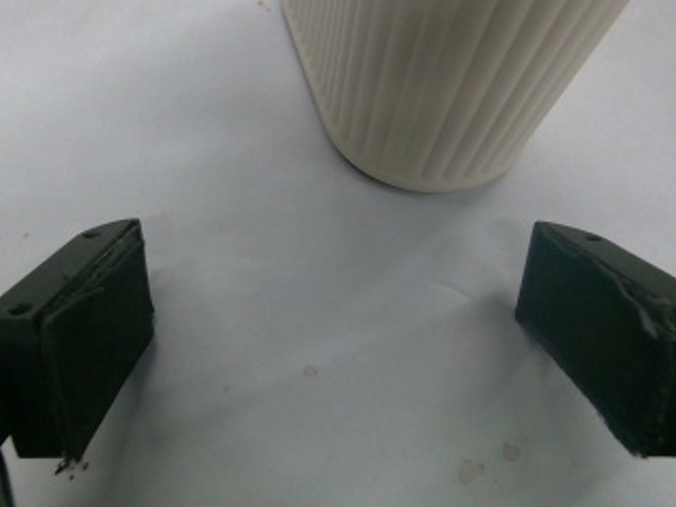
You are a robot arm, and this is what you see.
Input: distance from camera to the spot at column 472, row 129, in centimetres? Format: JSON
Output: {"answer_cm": 9.8}
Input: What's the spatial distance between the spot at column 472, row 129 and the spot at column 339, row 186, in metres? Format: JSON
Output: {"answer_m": 0.035}
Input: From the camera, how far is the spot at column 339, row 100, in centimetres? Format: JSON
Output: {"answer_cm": 10.9}
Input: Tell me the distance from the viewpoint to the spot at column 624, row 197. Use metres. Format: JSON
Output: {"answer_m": 0.121}
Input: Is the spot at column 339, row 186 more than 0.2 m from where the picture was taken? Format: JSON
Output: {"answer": false}
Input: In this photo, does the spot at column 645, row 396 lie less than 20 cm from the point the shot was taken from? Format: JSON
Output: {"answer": true}
